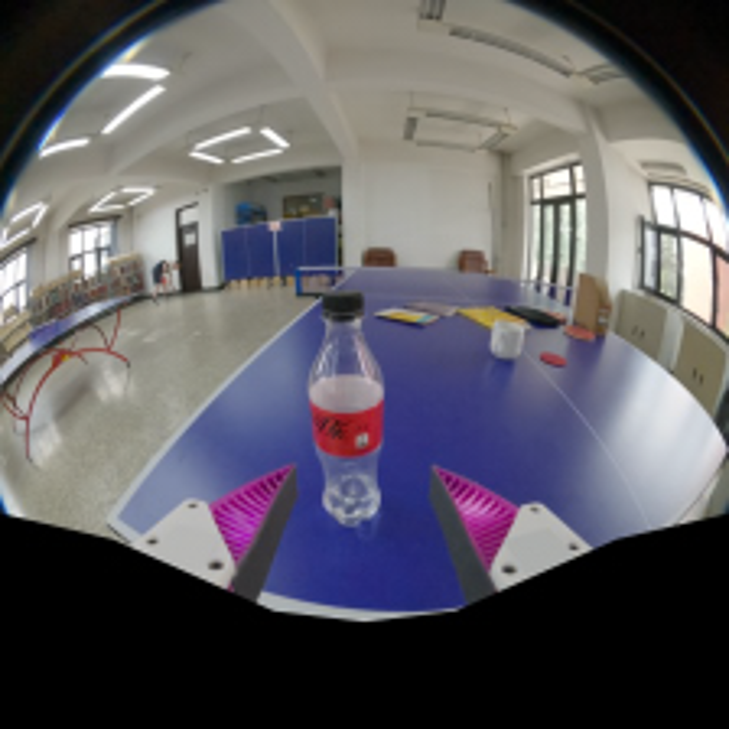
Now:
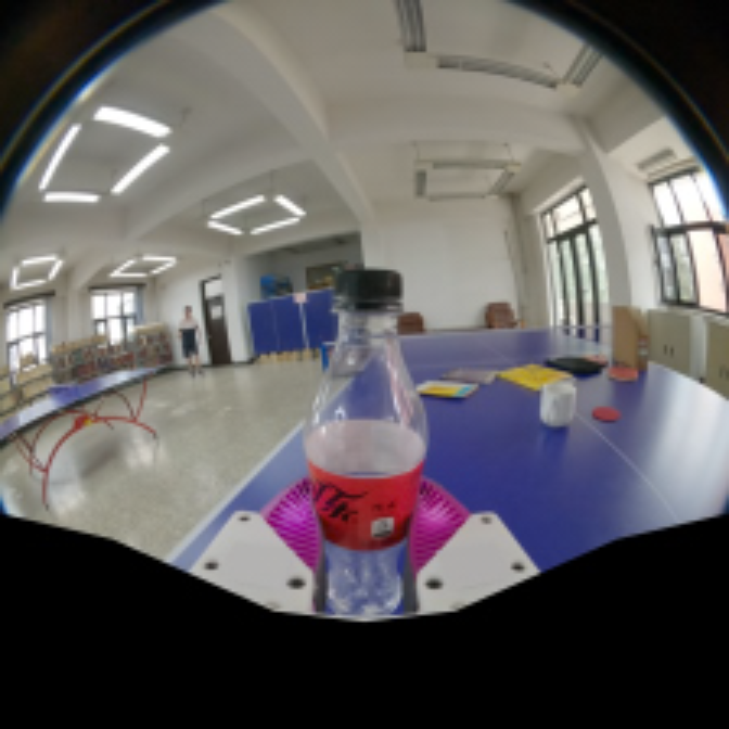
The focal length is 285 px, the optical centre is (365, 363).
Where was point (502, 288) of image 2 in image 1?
[479, 237]
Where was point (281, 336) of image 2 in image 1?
[252, 263]
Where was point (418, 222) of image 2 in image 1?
[402, 163]
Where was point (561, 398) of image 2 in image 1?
[509, 334]
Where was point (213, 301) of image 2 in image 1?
[186, 228]
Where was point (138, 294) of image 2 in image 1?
[114, 226]
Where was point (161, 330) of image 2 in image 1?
[134, 259]
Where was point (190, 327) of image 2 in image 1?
[163, 255]
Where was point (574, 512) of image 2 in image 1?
[509, 423]
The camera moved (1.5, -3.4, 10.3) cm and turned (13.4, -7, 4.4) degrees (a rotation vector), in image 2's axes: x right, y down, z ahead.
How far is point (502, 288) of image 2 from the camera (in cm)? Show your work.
Match in image 1: (479, 237)
Lens distortion: too large to triangulate
Estimated depth ~ 607.5 cm
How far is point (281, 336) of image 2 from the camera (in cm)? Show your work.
Match in image 1: (252, 263)
Lens distortion: too large to triangulate
Estimated depth ~ 707.6 cm
